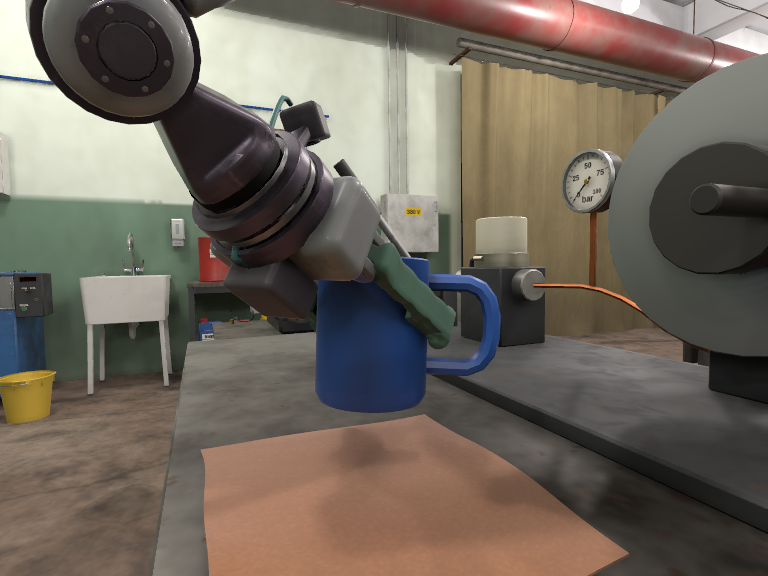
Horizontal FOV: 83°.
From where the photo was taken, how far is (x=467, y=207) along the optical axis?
185.43 inches

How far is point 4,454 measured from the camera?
2183 mm

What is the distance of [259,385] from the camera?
18.84 inches

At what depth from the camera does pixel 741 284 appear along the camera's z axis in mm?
339

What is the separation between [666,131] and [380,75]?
463.8 centimetres

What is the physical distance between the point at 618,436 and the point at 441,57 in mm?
5245

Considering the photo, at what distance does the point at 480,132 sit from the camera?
15.727ft

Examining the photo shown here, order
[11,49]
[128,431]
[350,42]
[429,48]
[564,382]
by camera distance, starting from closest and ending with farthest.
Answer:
[564,382], [128,431], [11,49], [350,42], [429,48]

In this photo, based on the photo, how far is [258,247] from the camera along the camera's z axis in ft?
0.655

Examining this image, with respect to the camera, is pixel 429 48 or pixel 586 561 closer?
pixel 586 561

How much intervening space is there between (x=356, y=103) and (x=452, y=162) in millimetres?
1247

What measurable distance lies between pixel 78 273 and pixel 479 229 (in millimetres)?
3971

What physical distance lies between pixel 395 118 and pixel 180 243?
2508 millimetres

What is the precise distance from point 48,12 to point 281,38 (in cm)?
468.8

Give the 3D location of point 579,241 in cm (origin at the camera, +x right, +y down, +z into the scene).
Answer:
(244.3, -58.1, 542.2)

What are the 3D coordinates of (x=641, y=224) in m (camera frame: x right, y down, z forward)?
(0.245, -0.061, 0.413)

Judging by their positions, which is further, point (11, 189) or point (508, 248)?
point (11, 189)

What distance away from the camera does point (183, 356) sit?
391.9 centimetres

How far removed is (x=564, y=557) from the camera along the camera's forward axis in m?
0.192

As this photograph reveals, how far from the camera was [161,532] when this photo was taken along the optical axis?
0.216m

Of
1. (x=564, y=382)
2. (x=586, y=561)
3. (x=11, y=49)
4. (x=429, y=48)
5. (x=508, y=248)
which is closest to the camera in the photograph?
(x=586, y=561)

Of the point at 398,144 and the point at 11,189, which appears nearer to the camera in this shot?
the point at 11,189

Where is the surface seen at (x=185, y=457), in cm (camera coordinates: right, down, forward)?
(-13.8, 11.7, 30.1)
